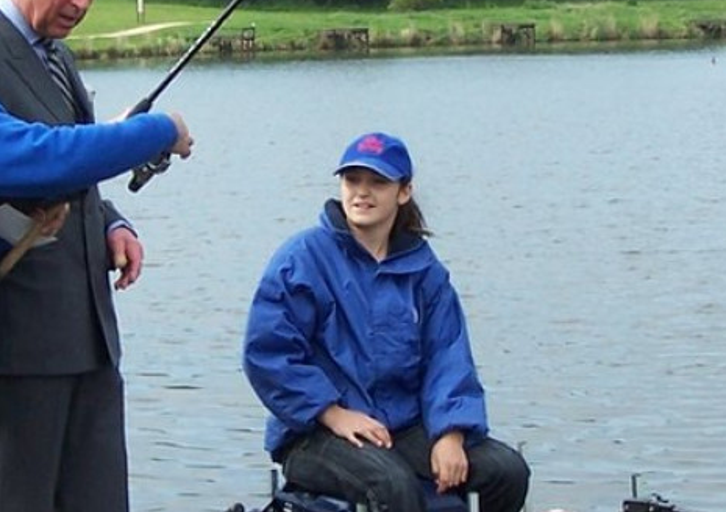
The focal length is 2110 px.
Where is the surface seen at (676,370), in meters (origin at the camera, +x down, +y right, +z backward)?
(0.80, 2.18, -14.70)

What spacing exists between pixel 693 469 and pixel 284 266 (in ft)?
21.0

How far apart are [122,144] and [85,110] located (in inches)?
29.0

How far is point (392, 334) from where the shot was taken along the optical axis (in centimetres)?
591

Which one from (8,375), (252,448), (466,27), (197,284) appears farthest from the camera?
(466,27)

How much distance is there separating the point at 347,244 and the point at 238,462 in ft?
20.8

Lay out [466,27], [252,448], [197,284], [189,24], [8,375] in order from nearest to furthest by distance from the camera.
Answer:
[8,375]
[252,448]
[197,284]
[189,24]
[466,27]

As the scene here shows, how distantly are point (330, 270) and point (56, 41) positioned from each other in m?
0.99

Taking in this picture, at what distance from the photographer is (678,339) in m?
15.9

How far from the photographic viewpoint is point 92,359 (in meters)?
5.38

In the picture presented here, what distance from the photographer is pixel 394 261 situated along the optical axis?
19.6 ft

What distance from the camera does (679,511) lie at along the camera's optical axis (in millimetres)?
6249

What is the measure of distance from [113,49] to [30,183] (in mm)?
25383

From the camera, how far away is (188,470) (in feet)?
39.3

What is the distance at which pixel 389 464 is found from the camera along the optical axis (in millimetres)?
5601

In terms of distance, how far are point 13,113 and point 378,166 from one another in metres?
1.11

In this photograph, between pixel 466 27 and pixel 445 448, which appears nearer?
pixel 445 448

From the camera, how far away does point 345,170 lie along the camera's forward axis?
19.6ft

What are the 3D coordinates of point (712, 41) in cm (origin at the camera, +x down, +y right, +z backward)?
(-672, 1096, -6644)

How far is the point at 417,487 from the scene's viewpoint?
5604mm

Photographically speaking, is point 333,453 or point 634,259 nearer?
point 333,453

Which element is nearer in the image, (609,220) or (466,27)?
(609,220)

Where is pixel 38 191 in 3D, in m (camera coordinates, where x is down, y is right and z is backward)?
(-0.15, -0.76, -4.93)
